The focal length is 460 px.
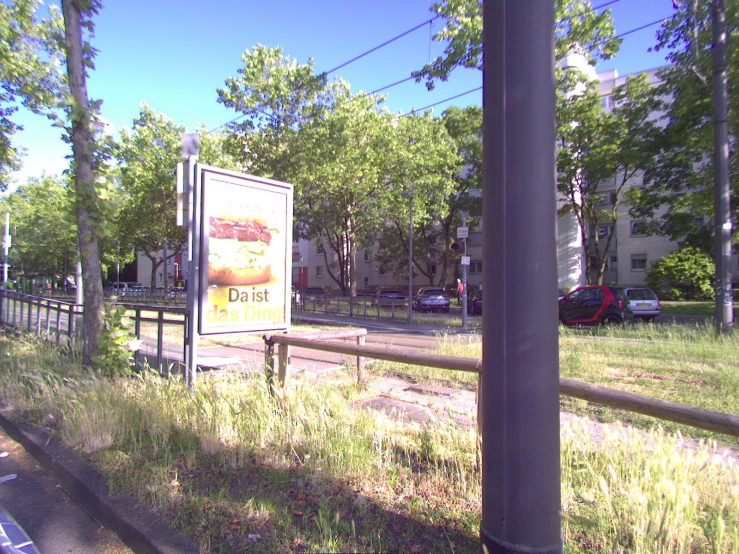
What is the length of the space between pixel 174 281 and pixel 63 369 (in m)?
74.7

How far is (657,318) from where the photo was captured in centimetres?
1494

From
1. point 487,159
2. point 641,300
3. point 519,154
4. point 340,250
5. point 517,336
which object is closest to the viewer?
point 519,154

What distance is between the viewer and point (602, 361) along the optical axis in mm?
7597

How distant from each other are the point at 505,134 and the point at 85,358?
8.55 metres

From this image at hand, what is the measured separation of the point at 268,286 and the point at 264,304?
0.75 ft

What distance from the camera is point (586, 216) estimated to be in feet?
111

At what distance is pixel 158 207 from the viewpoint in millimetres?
31675

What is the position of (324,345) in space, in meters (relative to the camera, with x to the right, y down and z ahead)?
(-1.09, 1.58, 10.93)

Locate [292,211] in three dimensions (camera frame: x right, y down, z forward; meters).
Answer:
(-1.07, -0.87, 6.31)

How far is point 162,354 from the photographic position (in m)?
8.92

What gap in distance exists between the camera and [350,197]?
30.8m

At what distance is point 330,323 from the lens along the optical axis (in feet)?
52.0

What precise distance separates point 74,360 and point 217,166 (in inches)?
188

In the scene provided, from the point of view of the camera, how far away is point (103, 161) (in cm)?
543

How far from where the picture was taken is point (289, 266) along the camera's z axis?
6204mm

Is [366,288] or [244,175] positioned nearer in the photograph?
[244,175]

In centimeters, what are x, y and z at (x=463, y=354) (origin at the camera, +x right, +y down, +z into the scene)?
(177, 142, 880)

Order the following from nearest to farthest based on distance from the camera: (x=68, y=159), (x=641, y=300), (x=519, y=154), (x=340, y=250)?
(x=519, y=154), (x=68, y=159), (x=641, y=300), (x=340, y=250)

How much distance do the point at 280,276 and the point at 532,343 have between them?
7.06m

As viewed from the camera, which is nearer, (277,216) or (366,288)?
(277,216)

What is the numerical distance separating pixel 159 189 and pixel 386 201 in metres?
15.2

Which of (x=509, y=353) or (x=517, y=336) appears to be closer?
(x=509, y=353)
